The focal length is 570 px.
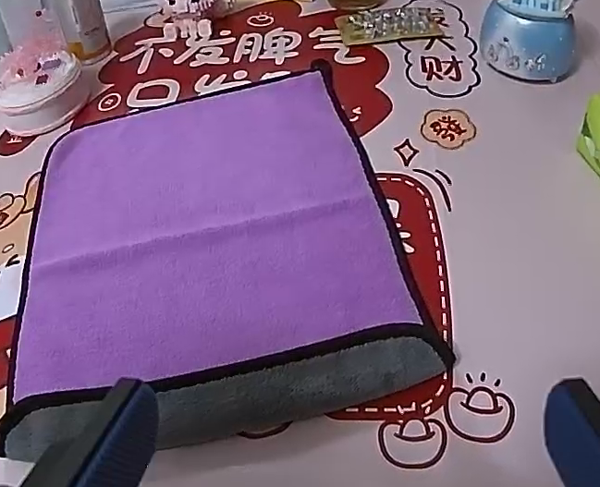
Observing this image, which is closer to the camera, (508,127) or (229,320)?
(229,320)

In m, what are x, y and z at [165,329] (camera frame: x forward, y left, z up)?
(0.374, 0.091, -0.058)

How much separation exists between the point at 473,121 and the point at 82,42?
451mm

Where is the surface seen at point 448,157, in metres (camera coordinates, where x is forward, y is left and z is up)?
(0.464, -0.126, 0.073)

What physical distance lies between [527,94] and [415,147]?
0.147 m

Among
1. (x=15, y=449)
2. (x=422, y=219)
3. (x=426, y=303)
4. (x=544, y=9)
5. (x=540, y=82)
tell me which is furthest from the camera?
(x=540, y=82)

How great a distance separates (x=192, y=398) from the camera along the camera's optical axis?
1.040 feet

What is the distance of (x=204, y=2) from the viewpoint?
61.5 centimetres

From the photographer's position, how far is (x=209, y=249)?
416mm

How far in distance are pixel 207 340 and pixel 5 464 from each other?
0.166m

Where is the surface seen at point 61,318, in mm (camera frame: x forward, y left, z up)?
(387, 176, -55)

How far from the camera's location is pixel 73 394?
0.314 m

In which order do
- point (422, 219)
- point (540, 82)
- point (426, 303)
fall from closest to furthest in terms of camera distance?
point (426, 303) < point (422, 219) < point (540, 82)

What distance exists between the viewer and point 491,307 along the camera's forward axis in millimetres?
365

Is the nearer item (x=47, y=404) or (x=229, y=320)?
(x=47, y=404)

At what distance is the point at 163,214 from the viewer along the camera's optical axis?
0.444m

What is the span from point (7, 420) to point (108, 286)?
0.130 meters

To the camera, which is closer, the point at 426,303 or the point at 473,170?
the point at 426,303

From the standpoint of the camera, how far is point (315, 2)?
67.5 centimetres

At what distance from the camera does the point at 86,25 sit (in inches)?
23.44

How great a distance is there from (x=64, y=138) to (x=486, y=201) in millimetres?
402

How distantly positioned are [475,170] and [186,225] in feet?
0.786

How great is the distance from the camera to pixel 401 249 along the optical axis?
0.400m
